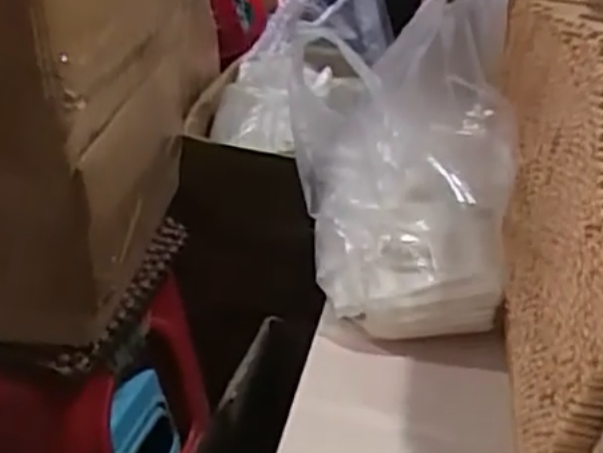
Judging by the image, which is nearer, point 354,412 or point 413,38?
point 354,412

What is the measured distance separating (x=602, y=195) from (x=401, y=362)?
0.714 ft

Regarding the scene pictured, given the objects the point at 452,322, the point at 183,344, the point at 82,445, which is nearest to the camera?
the point at 452,322

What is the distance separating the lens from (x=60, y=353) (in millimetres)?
762

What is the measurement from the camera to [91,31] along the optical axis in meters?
0.787

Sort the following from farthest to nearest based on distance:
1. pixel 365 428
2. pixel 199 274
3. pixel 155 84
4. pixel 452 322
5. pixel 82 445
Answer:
pixel 199 274
pixel 155 84
pixel 82 445
pixel 452 322
pixel 365 428

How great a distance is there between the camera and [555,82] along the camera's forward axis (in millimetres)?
523

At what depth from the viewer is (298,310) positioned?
3.665 ft

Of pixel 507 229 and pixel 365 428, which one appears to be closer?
pixel 365 428

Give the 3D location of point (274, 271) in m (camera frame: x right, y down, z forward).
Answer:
(-0.035, 0.060, 1.076)

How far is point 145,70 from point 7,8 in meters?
0.253

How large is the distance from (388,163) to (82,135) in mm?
327

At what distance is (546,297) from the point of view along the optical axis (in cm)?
45.6

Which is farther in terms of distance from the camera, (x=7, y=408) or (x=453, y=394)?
(x=7, y=408)

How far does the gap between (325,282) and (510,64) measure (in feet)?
0.879

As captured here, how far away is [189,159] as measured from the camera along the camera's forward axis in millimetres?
1006

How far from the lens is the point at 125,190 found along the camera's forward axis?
899mm

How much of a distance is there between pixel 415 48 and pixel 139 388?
0.610m

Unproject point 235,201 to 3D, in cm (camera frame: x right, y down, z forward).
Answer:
(-8.1, -3.2, 101.3)

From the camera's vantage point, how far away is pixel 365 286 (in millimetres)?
576

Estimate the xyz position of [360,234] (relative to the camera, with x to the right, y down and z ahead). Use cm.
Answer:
(4.3, 0.6, 59.0)

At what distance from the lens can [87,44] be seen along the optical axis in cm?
79.6

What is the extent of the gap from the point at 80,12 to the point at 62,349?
0.314m
